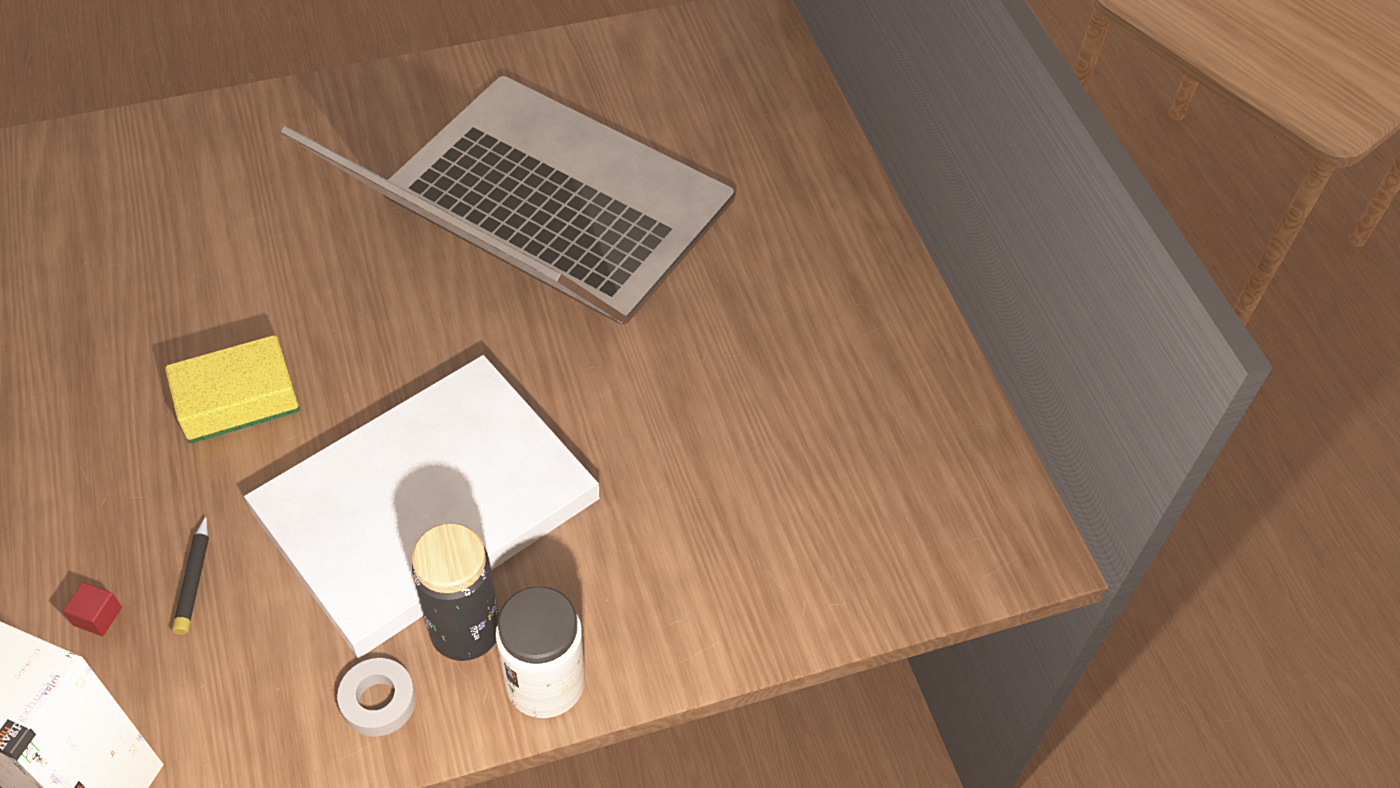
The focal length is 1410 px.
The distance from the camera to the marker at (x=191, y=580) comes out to 123 cm.
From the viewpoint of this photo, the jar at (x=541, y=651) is 109 cm away.
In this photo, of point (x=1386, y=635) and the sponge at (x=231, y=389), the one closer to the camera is the sponge at (x=231, y=389).
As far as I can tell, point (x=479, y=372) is 135 cm from the camera.
